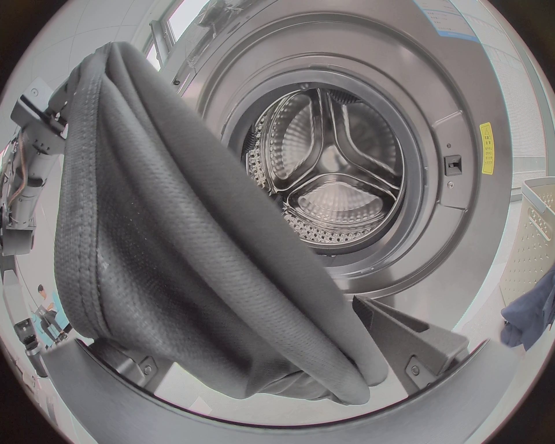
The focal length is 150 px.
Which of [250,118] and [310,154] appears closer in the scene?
[250,118]

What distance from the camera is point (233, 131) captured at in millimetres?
204

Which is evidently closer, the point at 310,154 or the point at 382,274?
the point at 382,274

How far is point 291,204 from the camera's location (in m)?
0.591

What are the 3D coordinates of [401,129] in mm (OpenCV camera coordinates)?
(123, -93, 108)

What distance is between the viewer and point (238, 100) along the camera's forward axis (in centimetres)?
17.3

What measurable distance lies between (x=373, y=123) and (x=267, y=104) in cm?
31.7

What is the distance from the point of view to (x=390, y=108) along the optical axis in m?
0.103

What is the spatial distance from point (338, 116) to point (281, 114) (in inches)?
7.40

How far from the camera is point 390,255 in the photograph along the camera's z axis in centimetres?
17.9

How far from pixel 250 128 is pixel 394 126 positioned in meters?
0.222

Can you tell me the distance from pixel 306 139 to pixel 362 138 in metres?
0.168

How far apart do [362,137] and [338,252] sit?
32.2 centimetres

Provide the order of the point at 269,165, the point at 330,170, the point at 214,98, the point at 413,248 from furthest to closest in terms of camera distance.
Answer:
the point at 269,165
the point at 330,170
the point at 214,98
the point at 413,248

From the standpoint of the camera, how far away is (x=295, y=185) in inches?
20.86

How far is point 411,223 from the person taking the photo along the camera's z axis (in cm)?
14.6

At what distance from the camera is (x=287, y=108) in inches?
16.13

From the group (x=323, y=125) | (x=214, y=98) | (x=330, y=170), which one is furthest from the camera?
(x=330, y=170)

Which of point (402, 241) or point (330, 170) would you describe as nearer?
point (402, 241)

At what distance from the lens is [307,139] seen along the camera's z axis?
1.387 ft

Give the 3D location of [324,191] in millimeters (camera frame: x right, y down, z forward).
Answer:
(157, -105, 489)

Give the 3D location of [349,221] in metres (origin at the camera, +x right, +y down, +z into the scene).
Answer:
(0.240, -0.002, 0.476)

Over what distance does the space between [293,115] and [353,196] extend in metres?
0.324
